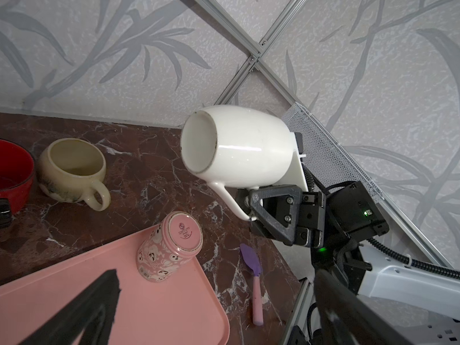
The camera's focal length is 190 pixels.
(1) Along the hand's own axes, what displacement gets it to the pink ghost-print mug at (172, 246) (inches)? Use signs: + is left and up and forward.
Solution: [+3.0, -6.3, +6.8]
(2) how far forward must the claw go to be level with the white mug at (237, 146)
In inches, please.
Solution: 3.9
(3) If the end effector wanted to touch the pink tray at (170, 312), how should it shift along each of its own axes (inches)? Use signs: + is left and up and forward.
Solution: [+3.6, -11.9, +6.1]
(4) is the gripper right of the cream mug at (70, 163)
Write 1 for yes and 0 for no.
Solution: 1
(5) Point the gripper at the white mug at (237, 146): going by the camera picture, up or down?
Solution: up
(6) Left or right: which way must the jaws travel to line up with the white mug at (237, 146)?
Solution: right
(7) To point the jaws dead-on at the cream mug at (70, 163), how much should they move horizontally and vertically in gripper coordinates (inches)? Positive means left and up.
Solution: [+11.3, -2.7]
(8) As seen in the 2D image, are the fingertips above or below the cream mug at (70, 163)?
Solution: below
